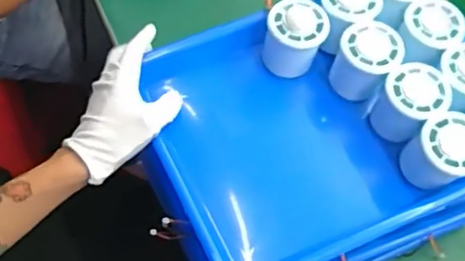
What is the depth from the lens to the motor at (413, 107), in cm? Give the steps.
Edge pixels: (371, 128), (441, 74)
Actual size across the view ≈ 8.4 cm
Apparent size = √((441 - 371)² + (128 - 74)²) = 88 px
Focal length ≈ 570 px
Depth = focal length × actual size / apparent size = 570 × 8.4 / 88 = 54.4 cm
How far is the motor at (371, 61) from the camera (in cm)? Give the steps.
Edge pixels: (390, 26), (335, 93)
Actual size across the view ≈ 8.4 cm
Apparent size = √((390 - 335)² + (93 - 26)²) = 87 px
Depth = focal length × actual size / apparent size = 570 × 8.4 / 87 = 55.0 cm
